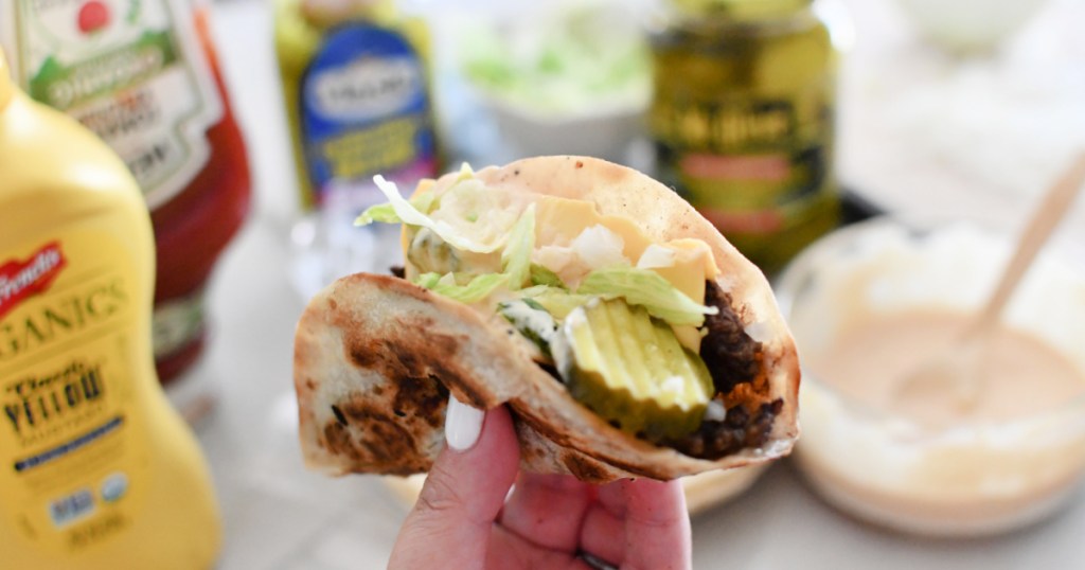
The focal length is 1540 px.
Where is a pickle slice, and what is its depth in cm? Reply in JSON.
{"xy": [632, 370], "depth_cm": 45.5}
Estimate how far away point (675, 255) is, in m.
0.475
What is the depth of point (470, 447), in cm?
49.2
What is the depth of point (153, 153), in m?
0.661
